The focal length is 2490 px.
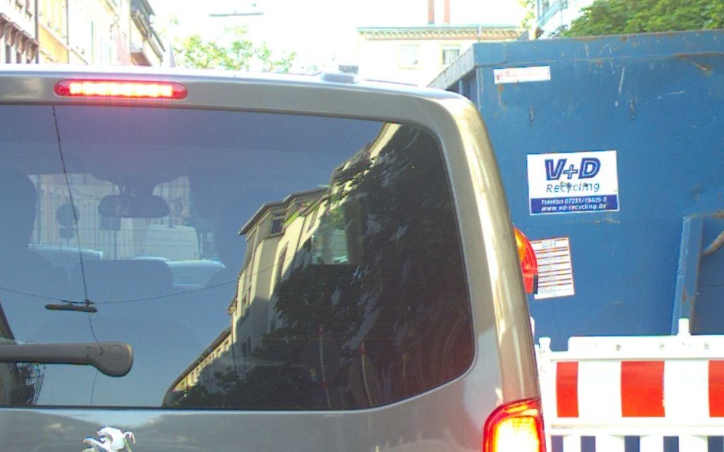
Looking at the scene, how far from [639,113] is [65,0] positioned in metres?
62.3

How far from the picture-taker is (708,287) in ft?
39.7

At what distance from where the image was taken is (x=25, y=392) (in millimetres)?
4802

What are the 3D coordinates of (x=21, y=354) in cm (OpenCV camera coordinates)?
(-65, 24, 474)

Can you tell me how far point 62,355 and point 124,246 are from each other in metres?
0.26

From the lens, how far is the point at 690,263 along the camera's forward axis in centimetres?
1232

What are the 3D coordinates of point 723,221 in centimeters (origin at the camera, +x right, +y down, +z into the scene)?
(179, -2, 1230)

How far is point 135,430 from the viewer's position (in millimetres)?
4762

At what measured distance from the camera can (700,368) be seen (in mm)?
10887

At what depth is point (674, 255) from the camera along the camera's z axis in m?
12.3

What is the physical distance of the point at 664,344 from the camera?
12.1 meters

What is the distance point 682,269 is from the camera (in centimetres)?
1231

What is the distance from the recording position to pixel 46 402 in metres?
4.82

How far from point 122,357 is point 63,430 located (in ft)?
0.59

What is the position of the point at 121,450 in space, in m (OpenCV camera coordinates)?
(-0.46, 0.43, 4.78)

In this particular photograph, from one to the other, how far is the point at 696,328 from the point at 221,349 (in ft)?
24.8
